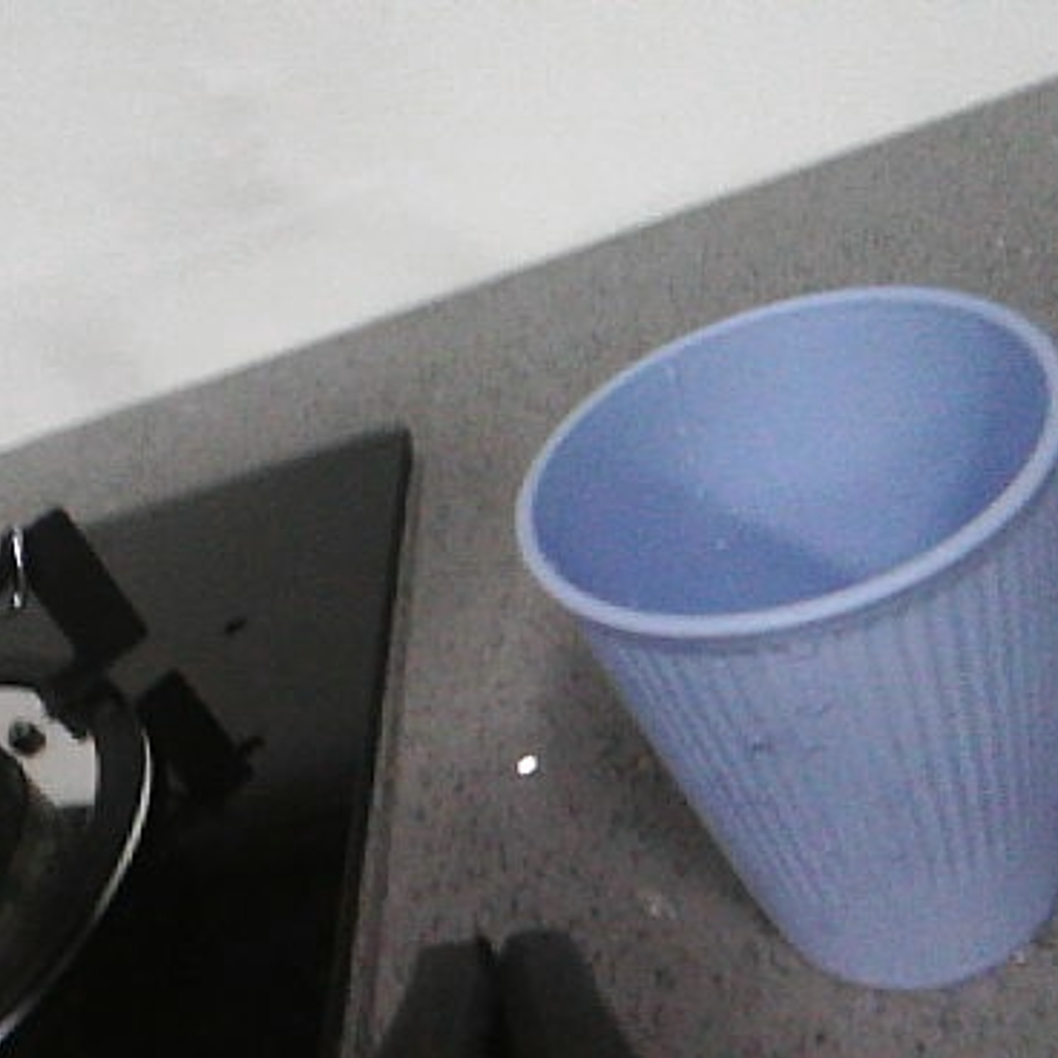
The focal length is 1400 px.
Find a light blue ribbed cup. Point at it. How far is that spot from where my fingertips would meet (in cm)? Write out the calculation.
Where the fingertips would meet: at (520, 1041), depth: about 11.7 cm
Light blue ribbed cup: at (797, 524), depth: about 25.6 cm
Forward = object depth - fingertip depth = 25.6 - 11.7 = 13.9 cm
Right of the fingertips: about 5.1 cm
Down from the fingertips: about -5.6 cm
Total distance = sqrt(forward^2 + right^2 + down^2) = sqrt(13.9^2 + 5.1^2 + (-5.6)^2) = 15.8 cm
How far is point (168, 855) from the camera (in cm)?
35.7
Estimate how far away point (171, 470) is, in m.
0.529
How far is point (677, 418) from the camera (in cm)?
25.2
